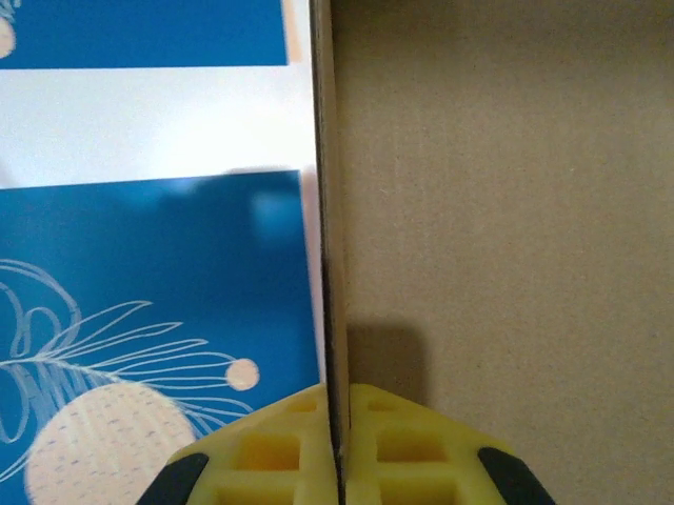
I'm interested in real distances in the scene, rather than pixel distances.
> Quick check: how far is pixel column 54, row 445 from pixel column 203, row 424? Round it.
The real-world distance between pixel column 54, row 445 and pixel column 203, row 424 is approximately 15 centimetres.
> Depth estimate for pixel column 217, row 68, please. Round it.
Pixel column 217, row 68 lies at roughly 47 centimetres from the camera.
> Check: pixel column 317, row 284 nearer than 67 centimetres to camera?
yep
> Depth estimate for pixel column 199, row 141, please. Round it.
The photo places pixel column 199, row 141 at a depth of 46 centimetres.
> Find the distance between pixel column 254, row 69 and the camera. Round it.
The range from the camera to pixel column 254, row 69 is 48 centimetres.
> Distance from pixel column 217, row 68 to pixel column 228, row 126? Round it.
Pixel column 228, row 126 and pixel column 217, row 68 sit about 7 centimetres from each other.
